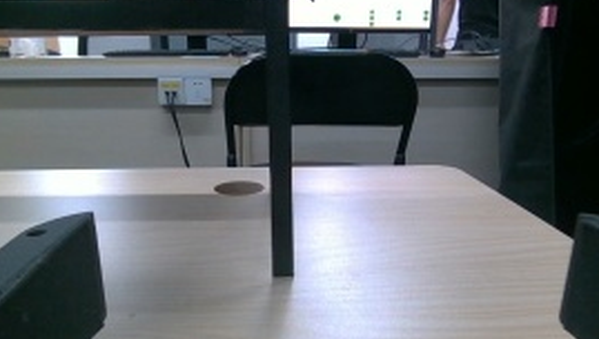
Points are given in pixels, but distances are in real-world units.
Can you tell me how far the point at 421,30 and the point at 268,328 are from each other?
1.755m

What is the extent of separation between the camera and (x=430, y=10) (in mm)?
1785

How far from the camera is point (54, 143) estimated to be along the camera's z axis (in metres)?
1.514

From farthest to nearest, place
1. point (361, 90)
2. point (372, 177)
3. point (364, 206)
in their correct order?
point (361, 90) → point (372, 177) → point (364, 206)

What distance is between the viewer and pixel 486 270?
0.269 metres

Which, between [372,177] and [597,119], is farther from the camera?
[597,119]

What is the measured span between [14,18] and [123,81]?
1341 millimetres

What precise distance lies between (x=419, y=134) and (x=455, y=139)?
11.7cm

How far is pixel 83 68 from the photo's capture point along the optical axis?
1.465 m

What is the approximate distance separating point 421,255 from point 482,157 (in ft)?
4.569

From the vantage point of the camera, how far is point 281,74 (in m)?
0.216

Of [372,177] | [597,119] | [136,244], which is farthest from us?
[597,119]

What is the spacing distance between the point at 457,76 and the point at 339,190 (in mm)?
1216

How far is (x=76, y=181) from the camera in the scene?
46.5 centimetres

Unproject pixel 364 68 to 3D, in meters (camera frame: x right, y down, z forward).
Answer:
(0.125, -0.197, 0.965)

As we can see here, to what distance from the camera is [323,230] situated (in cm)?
33.0

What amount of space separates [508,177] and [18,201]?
1208 millimetres

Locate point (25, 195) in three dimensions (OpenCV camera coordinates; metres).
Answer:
(-0.249, 0.023, 0.431)

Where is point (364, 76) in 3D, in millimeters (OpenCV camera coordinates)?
(126, -181, 972)

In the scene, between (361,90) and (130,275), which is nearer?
(130,275)

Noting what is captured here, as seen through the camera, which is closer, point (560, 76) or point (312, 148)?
point (560, 76)

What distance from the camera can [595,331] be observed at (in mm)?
86

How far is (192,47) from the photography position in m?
1.925
